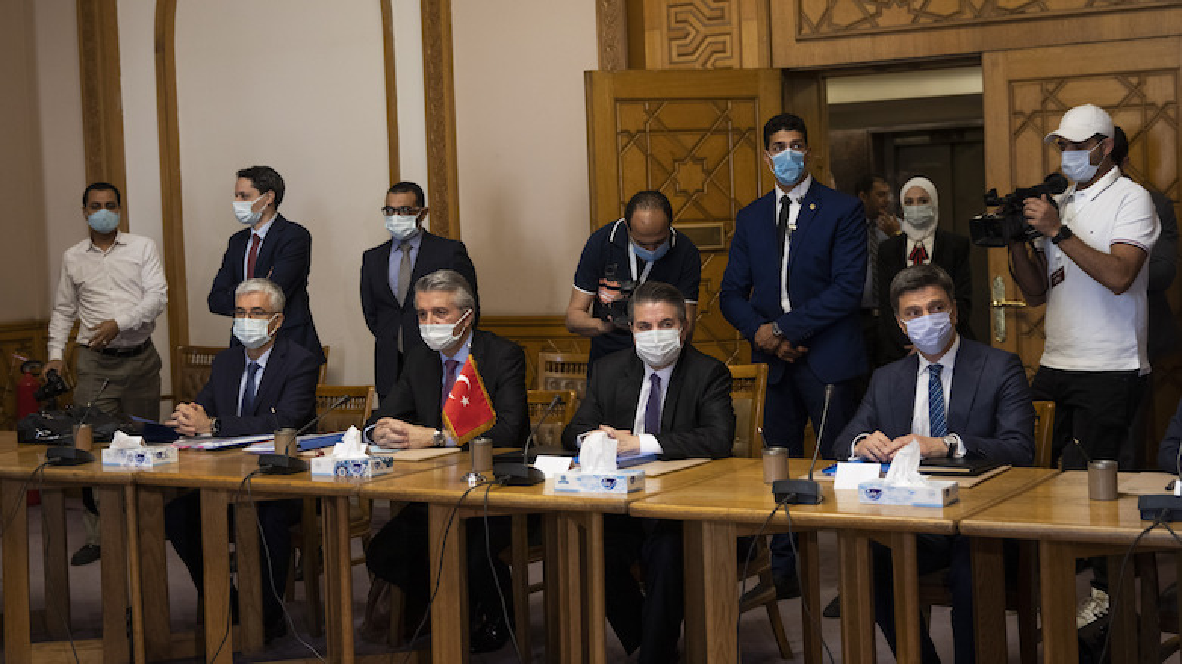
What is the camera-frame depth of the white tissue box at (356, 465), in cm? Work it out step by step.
Edge pixels: (309, 467), (393, 465)
Physical span parallel to the image plane ≈ 21.9 cm
Apparent span = √((393 - 309)² + (467 - 465)²) = 84 px
Focal length ≈ 1330 px
Distance from the camera = focal length · physical span / apparent span = 1330 · 21.9 / 84 = 346.7 cm
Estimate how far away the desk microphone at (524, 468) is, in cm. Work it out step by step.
Edge pixels: (562, 398), (493, 476)
Physical span parallel to the image plane ≈ 25.1 cm
Apparent span = √((562 - 493)² + (476 - 398)²) = 104 px
Distance from the camera = focal length · physical span / apparent span = 1330 · 25.1 / 104 = 321.0 cm
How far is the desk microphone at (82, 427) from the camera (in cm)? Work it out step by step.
Edge pixels: (107, 385), (46, 459)
Physical span parallel to the image plane ≈ 27.9 cm
Apparent span = √((107 - 46)² + (459 - 385)²) = 96 px
Distance from the camera = focal length · physical span / apparent span = 1330 · 27.9 / 96 = 386.5 cm
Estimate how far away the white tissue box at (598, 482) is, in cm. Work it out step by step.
Edge pixels: (554, 482), (644, 482)
Physical span parallel to the image plane ≈ 20.7 cm
Apparent span = 644 - 554 = 90 px
Distance from the camera = focal length · physical span / apparent span = 1330 · 20.7 / 90 = 305.9 cm
